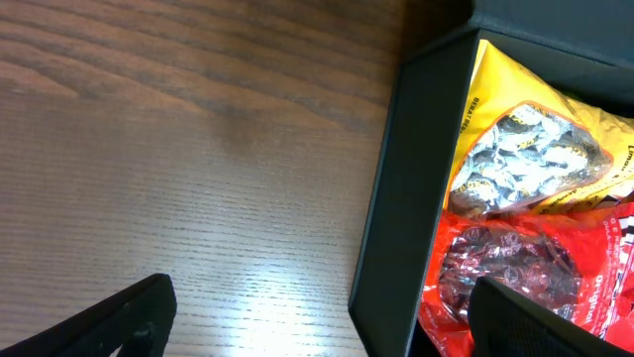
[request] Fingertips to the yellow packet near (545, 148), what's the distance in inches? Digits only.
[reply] 5.9
